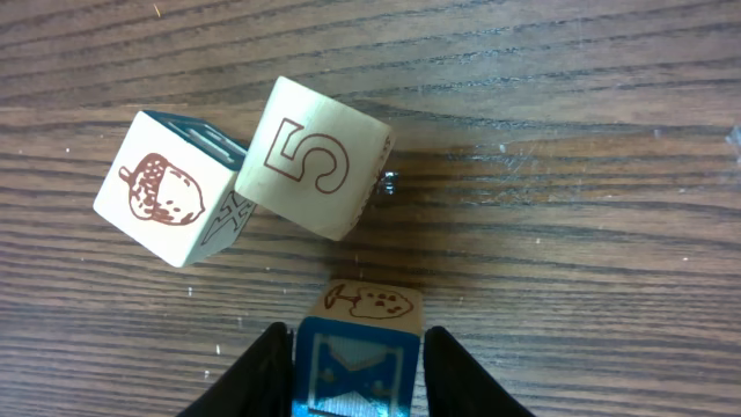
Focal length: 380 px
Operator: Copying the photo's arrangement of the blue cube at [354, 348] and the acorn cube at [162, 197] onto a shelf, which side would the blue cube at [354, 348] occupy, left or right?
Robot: right
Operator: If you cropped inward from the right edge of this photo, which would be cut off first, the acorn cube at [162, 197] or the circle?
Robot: the circle
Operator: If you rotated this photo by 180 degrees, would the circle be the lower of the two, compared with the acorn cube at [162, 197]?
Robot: no
